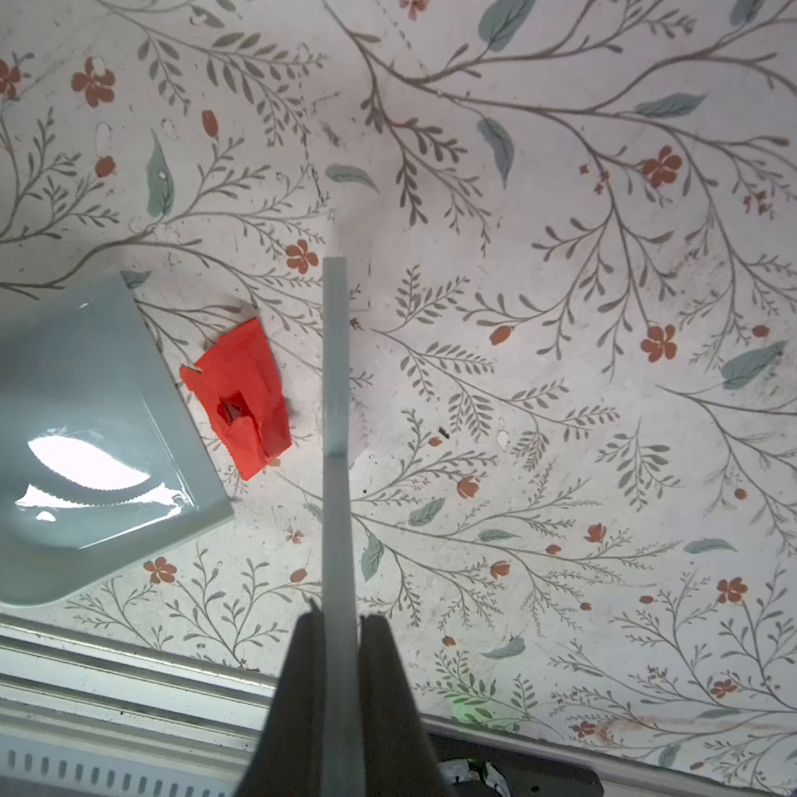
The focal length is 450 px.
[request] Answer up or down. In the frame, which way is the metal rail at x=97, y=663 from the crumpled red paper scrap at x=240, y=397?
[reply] Down
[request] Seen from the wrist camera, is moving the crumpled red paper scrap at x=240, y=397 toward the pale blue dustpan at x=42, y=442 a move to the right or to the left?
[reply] Left
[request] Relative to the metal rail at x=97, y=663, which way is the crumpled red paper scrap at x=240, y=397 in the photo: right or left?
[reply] Right
